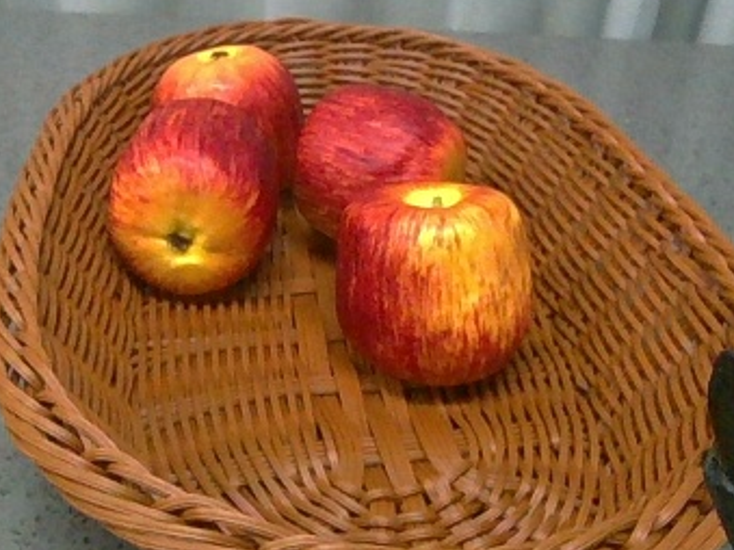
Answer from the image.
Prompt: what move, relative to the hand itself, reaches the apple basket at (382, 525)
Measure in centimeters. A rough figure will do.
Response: right 3 centimetres; down 14 centimetres; forward 9 centimetres

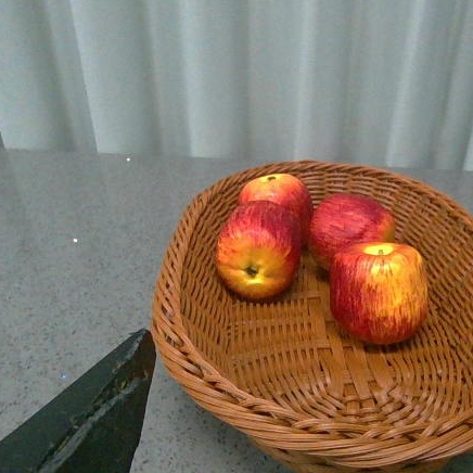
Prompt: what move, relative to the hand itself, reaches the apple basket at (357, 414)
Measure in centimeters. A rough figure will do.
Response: right 3 centimetres; down 14 centimetres; forward 9 centimetres

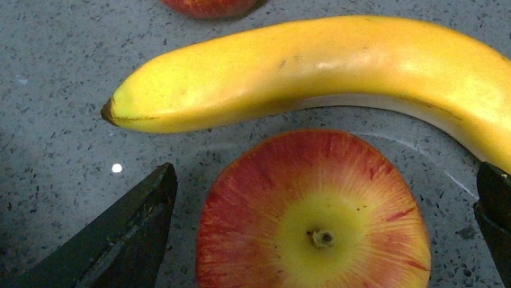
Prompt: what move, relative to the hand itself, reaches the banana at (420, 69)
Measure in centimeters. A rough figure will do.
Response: right 4 centimetres; up 1 centimetre; forward 4 centimetres

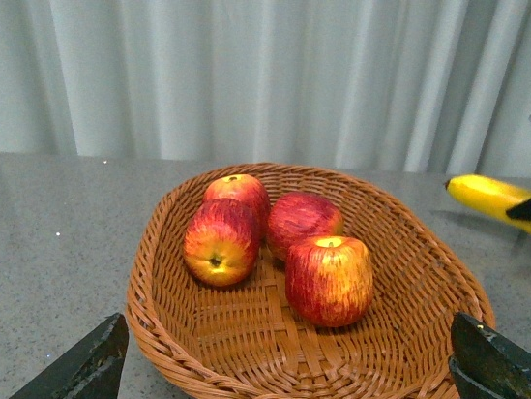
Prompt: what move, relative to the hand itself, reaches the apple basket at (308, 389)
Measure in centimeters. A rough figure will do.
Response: right 3 centimetres; down 14 centimetres; forward 9 centimetres

